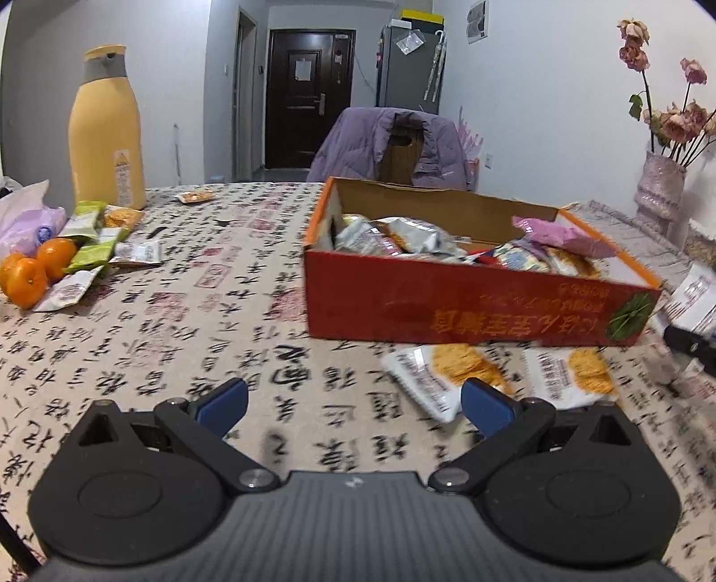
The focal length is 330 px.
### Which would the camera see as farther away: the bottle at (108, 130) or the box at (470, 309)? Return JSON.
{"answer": "bottle"}

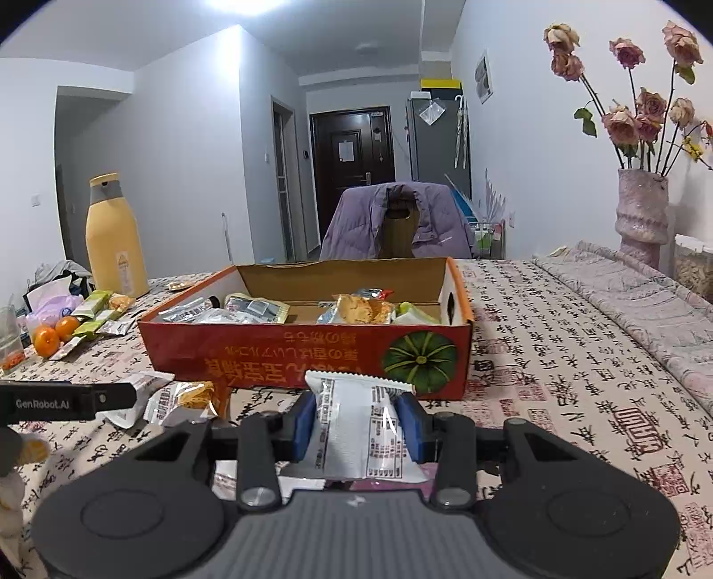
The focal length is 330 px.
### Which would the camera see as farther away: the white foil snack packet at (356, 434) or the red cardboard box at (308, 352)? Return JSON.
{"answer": "red cardboard box"}

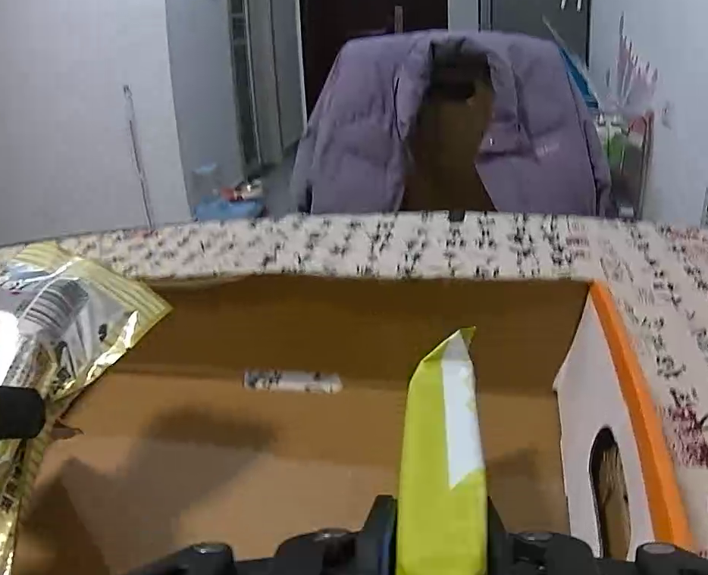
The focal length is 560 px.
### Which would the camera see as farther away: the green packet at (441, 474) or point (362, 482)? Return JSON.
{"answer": "point (362, 482)"}

